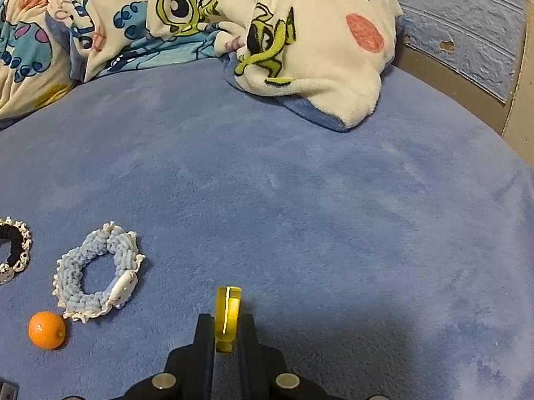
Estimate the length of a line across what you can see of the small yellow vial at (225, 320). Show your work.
Real size ≈ 2.8 cm
Edge pixels: (223, 352), (229, 286)
Size in pixels = √((229 − 223)² + (352 − 286)²) = 66 px
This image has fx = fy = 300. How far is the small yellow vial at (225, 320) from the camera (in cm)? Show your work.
Distance = focal length × real size / size in pixels = 300 × 2.8 / 66 = 12.7 cm
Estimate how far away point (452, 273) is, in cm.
13.2
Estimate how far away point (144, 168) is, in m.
0.25
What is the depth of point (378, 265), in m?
0.15
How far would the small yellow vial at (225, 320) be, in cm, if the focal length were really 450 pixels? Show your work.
Distance = focal length × real size / size in pixels = 450 × 2.8 / 66 = 19.1 cm
